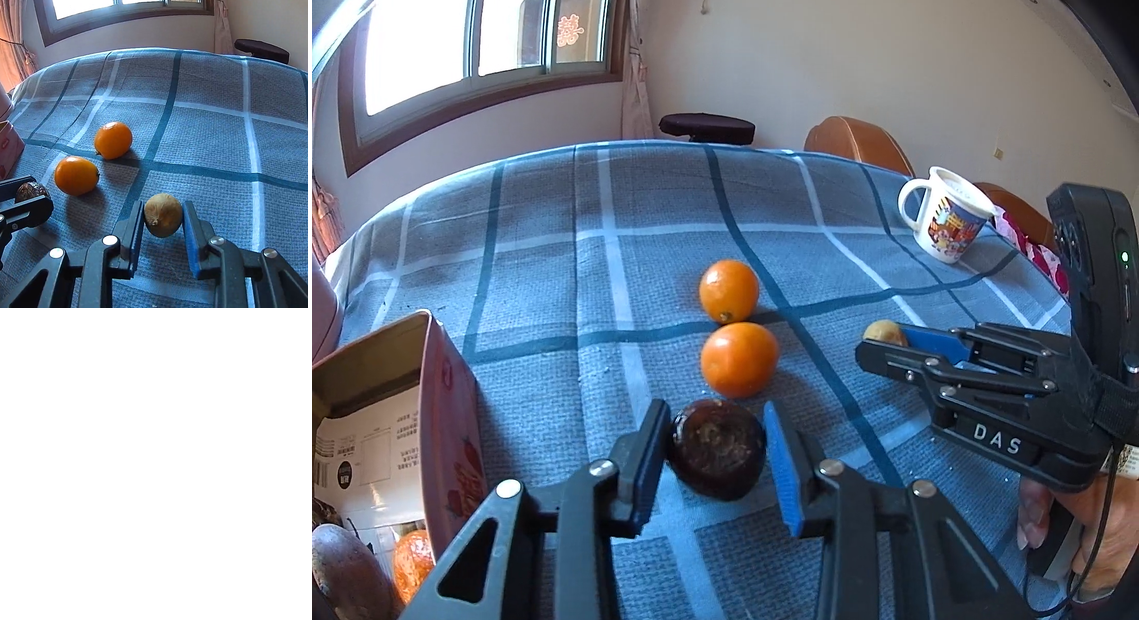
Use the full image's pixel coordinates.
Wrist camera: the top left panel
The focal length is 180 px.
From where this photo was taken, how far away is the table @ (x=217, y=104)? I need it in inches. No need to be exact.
9 inches
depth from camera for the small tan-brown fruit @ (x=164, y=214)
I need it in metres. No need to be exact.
0.10 metres
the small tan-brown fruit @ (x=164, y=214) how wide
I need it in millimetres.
24 millimetres
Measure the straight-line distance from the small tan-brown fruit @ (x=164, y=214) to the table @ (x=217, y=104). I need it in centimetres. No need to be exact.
18 centimetres
